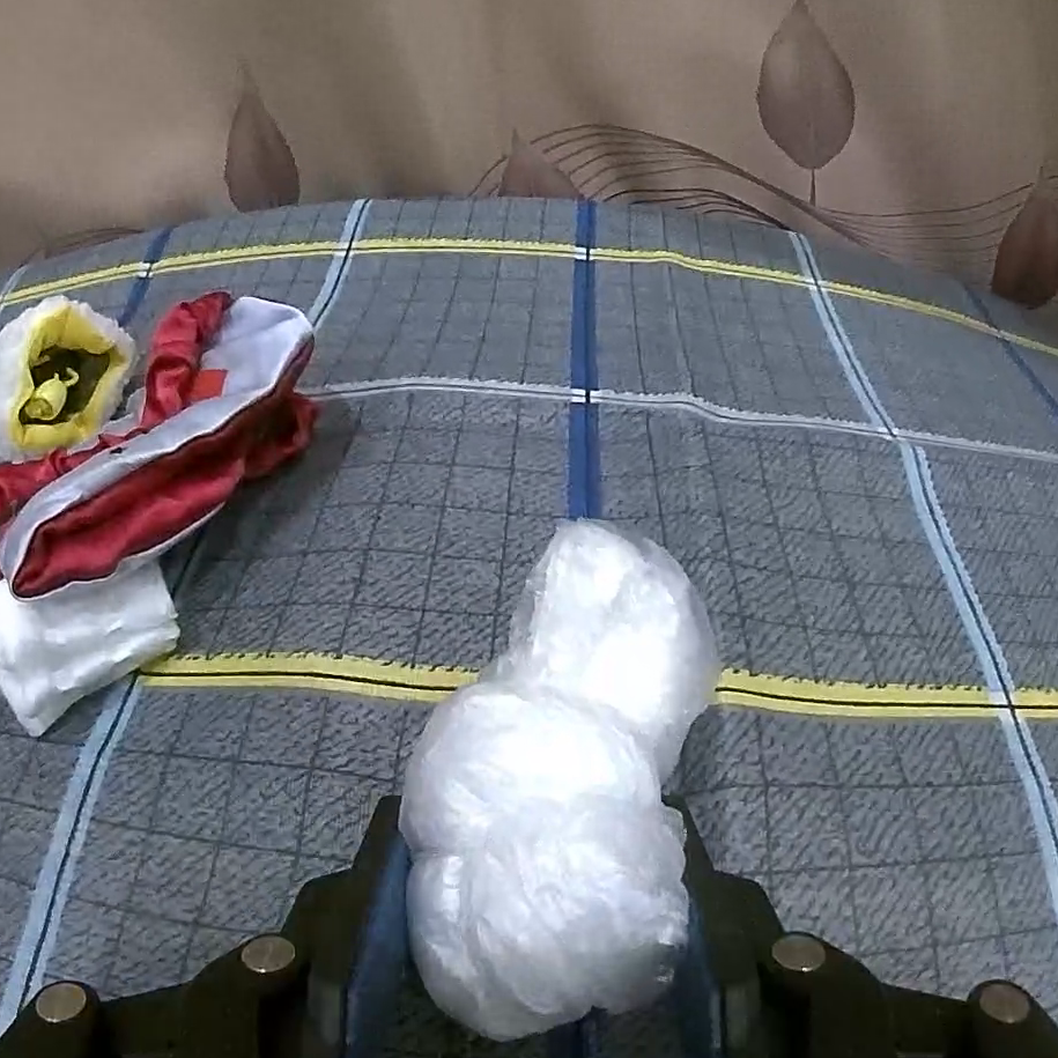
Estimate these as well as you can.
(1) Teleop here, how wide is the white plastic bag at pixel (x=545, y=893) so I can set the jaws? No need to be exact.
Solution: roughly 4 cm
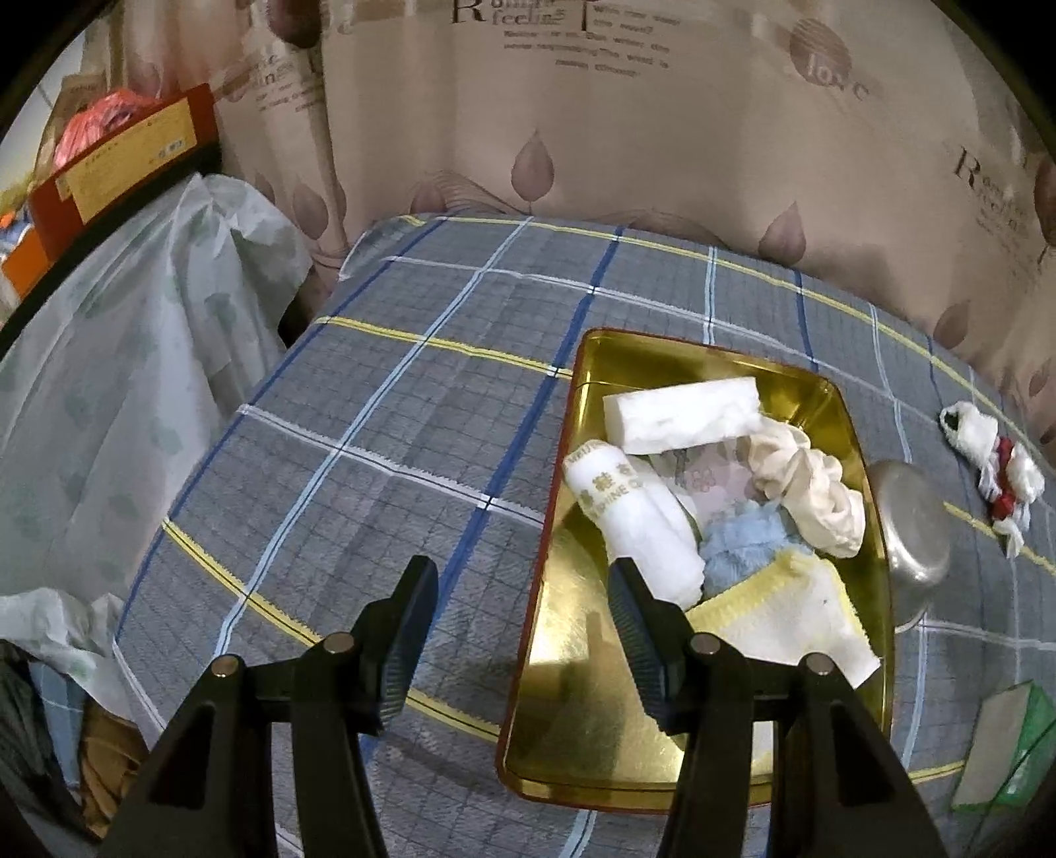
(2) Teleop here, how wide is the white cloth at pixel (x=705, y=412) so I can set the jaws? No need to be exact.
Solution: roughly 3 cm
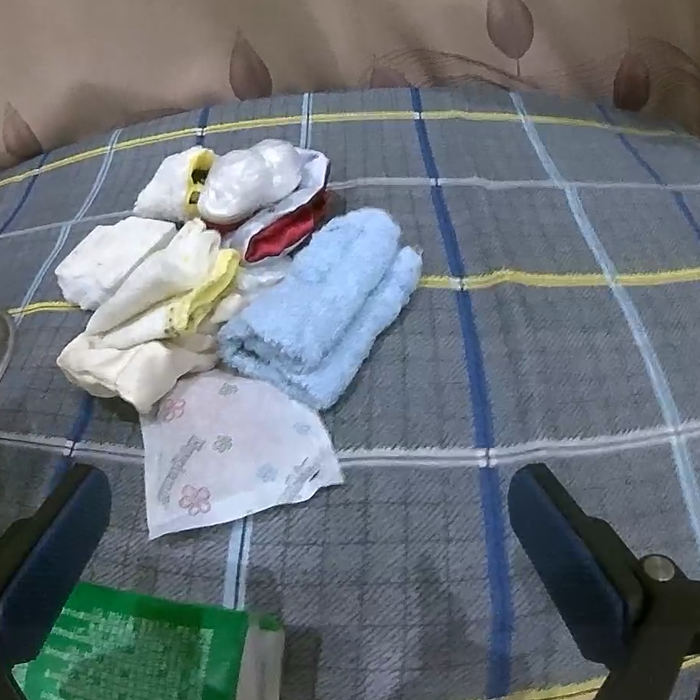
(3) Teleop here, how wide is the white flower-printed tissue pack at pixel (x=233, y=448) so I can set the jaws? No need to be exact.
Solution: roughly 8 cm
